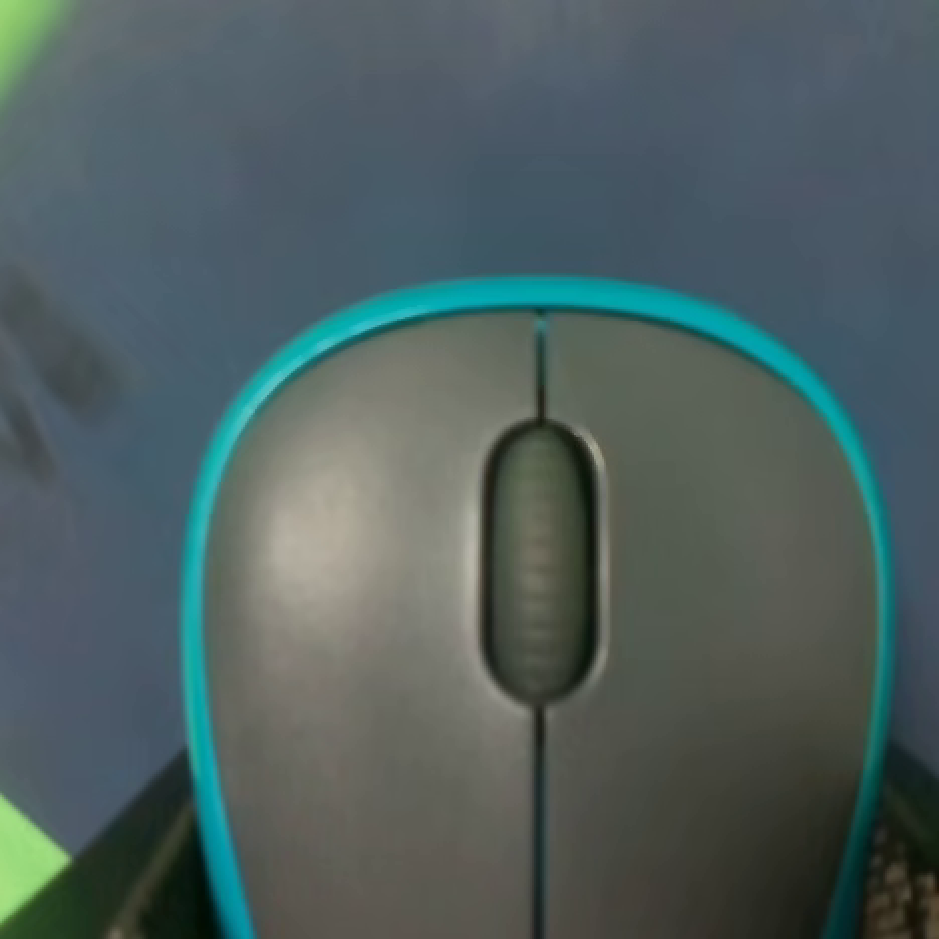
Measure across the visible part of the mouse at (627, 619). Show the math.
Physical size ~ 6.0 cm
Edge pixels: (183, 619), (889, 619)
Size in the image = 889 - 183 = 706 px
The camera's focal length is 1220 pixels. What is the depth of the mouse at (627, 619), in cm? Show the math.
Distance from the camera = focal length * physical size / size in the image = 1220 * 6.0 / 706 = 10.4 cm
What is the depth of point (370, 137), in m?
0.153
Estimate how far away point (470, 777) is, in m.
0.098
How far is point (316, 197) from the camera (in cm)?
15.4
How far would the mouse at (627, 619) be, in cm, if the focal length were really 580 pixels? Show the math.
Distance from the camera = focal length * physical size / size in the image = 580 * 6.0 / 706 = 4.9 cm
